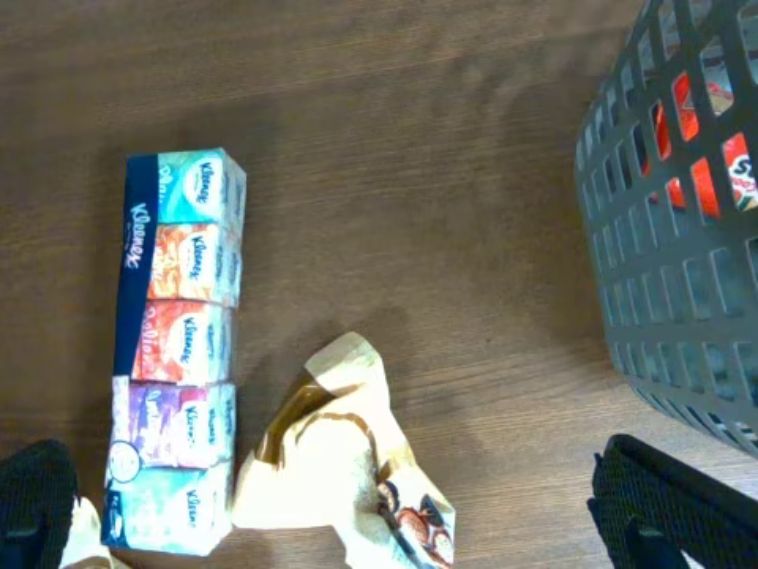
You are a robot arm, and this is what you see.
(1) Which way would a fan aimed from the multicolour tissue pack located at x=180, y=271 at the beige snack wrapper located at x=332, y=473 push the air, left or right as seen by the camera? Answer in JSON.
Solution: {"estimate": "right"}
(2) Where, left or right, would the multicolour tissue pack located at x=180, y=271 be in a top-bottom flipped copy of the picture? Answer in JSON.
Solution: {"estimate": "left"}
